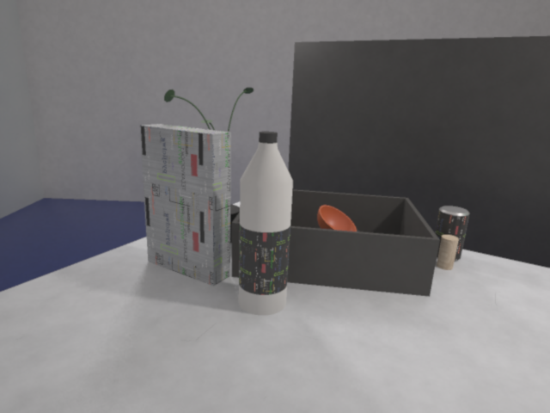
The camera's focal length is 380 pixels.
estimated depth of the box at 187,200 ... 74.5 centimeters
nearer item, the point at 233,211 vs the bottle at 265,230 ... the bottle at 265,230
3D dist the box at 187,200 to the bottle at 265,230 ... 20.1 centimeters
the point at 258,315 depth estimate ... 67.1 centimeters
